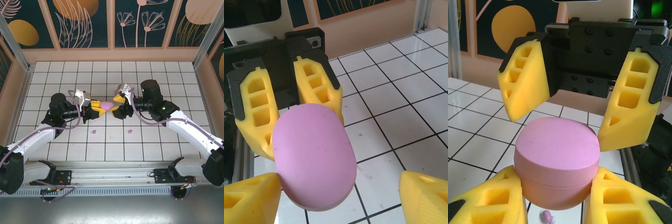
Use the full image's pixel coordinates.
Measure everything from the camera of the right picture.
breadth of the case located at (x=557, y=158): 4 cm
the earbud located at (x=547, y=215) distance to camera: 33 cm
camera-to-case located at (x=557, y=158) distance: 7 cm
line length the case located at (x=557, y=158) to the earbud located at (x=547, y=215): 30 cm
